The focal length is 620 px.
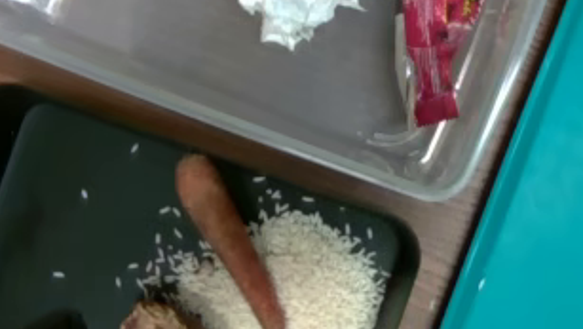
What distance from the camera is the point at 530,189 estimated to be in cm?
37.5

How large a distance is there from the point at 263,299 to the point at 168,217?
0.080 m

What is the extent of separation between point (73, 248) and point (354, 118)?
0.193m

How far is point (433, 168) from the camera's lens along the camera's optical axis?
0.373 meters

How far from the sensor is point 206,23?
1.294ft

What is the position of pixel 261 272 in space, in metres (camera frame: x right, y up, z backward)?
(-0.017, -0.064, -0.382)

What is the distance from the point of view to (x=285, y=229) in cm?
39.4

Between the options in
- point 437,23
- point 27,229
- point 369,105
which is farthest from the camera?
point 27,229

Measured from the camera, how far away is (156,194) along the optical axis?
1.327 feet

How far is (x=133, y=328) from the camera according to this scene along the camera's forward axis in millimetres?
385

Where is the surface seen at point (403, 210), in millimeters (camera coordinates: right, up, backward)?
(71, -29, -387)

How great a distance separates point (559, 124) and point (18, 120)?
1.111 ft

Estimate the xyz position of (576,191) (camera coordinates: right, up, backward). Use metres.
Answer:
(0.180, -0.018, -0.371)

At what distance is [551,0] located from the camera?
0.366 m

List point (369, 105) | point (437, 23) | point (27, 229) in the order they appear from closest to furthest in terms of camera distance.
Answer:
point (437, 23) → point (369, 105) → point (27, 229)

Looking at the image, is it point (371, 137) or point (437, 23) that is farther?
point (371, 137)

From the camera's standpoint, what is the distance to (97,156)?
40.9 centimetres

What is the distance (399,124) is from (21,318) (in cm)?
26.5

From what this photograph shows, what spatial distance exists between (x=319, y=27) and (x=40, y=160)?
0.193 metres

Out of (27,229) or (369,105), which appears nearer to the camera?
(369,105)

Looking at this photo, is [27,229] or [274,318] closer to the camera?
[274,318]

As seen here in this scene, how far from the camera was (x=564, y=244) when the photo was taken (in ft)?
1.224

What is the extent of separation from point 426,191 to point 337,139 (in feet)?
0.357
